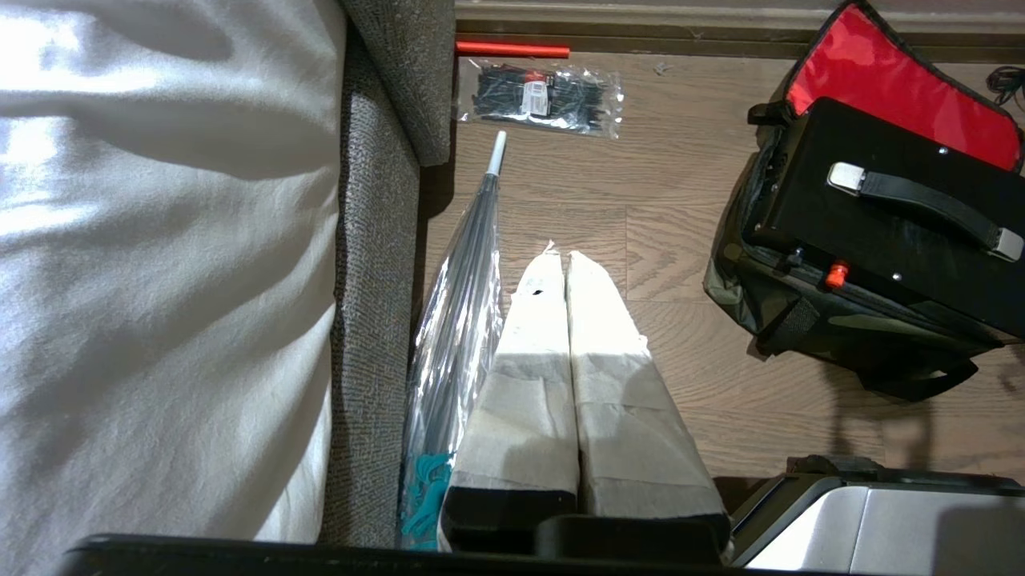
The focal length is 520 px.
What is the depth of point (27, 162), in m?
0.142
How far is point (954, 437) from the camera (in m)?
0.632
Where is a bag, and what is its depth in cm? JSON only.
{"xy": [769, 297], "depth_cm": 61.8}
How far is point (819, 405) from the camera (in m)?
0.645
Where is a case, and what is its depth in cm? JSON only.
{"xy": [880, 200], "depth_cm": 52.7}
